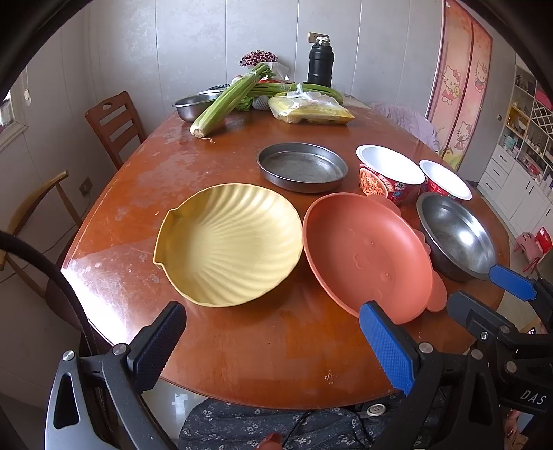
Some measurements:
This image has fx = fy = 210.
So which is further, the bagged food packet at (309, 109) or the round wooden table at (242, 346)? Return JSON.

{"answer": "bagged food packet"}

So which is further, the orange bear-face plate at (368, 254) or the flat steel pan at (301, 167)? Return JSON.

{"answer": "flat steel pan"}

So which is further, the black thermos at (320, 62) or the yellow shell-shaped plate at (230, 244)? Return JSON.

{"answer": "black thermos"}

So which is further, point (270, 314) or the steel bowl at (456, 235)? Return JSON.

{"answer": "steel bowl at (456, 235)"}

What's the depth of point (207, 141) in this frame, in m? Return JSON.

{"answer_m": 0.40}

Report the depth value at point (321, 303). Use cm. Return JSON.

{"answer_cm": 18}

